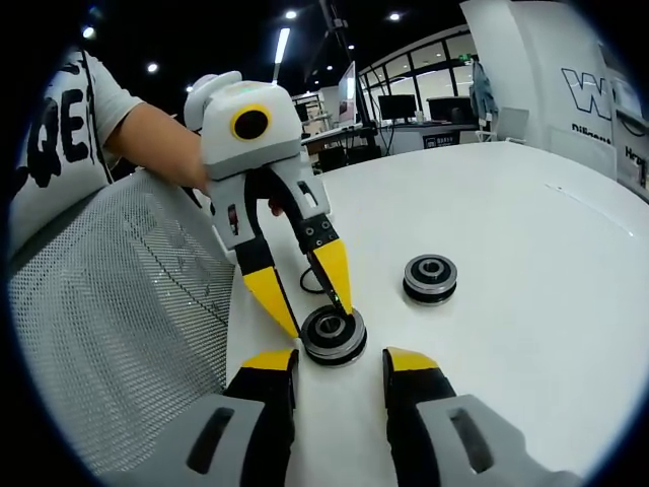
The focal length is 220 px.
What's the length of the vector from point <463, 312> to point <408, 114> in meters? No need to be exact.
The distance from point <463, 312> to point <408, 114> is 2.74 m.
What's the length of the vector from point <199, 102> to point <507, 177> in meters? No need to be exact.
The distance from point <199, 102> to point <507, 177> is 0.51 m.
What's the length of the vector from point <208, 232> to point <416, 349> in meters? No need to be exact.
The distance from point <208, 232> to point <416, 349> is 0.29 m.
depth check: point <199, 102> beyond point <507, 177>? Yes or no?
No.
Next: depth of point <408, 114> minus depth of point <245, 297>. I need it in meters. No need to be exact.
Taking point <245, 297> as the reference, point <408, 114> is farther away by 1.93 m.
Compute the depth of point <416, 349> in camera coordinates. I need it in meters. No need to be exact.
Looking through the camera, point <416, 349> is about 0.12 m away.
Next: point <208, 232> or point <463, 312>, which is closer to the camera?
Point <208, 232> and point <463, 312> differ in depth, and the closer of them is point <463, 312>.
